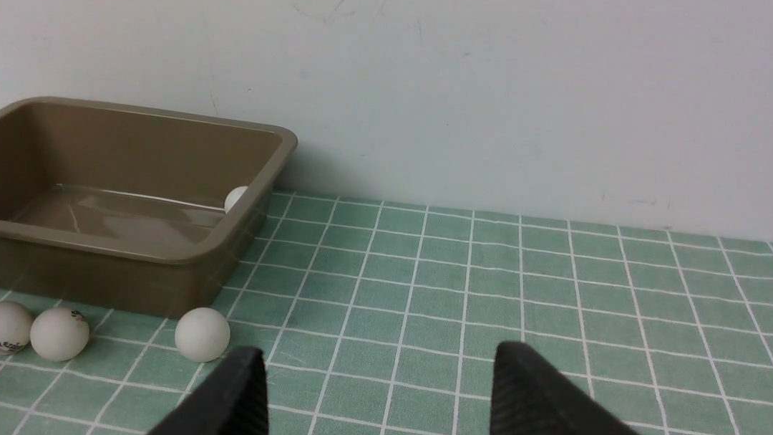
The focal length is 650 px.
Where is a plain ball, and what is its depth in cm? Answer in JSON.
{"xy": [204, 331], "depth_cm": 47.8}
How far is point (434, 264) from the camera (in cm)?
60.4
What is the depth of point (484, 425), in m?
0.450
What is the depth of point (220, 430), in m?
0.087
